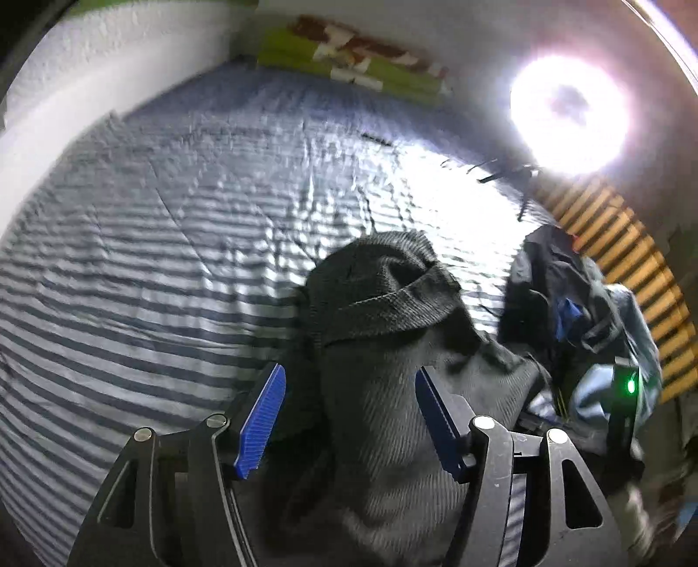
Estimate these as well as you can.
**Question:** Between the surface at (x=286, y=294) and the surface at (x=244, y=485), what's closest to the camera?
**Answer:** The surface at (x=244, y=485), it seems.

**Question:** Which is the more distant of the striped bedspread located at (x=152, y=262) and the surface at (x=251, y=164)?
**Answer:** The surface at (x=251, y=164).

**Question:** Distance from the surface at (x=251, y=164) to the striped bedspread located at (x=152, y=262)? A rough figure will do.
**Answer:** 22 cm

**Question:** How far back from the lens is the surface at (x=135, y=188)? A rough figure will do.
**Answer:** Somewhere near 28 cm.

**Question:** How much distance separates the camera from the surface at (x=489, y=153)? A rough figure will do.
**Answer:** Close to 80 cm.

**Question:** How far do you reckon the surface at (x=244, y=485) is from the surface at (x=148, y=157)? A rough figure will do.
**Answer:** I'd say 51 cm.

